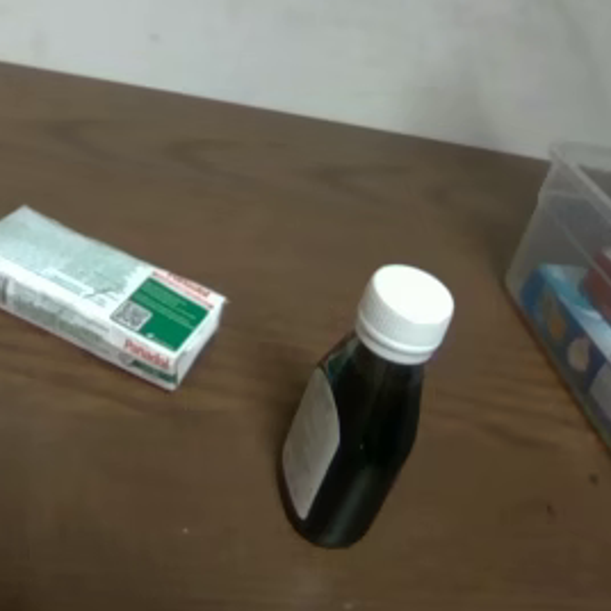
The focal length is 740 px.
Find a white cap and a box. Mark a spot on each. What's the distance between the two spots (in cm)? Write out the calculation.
White cap: at (404, 311), depth ≈ 24.3 cm
Box: at (131, 311), depth ≈ 33.5 cm
Offset across the image ≈ 10.6 cm
Depth offset = 33.5 − 24.3 = 9.2 cm
Total distance = √(offset across the image² + depth offset²) = √(10.6² + 9.2²) = 14.0 cm
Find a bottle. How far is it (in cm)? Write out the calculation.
Location: (354, 425)
Edges: (308, 383), (416, 426)
Apparent size = √((416 − 308)² + (426 − 383)²) = 116 px
True size ≈ 4.2 cm
Depth = focal length × true size / apparent size = 740 × 4.2 / 116 = 26.8 cm
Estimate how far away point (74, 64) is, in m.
0.594
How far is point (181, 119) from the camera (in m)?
0.580
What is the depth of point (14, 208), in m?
0.431
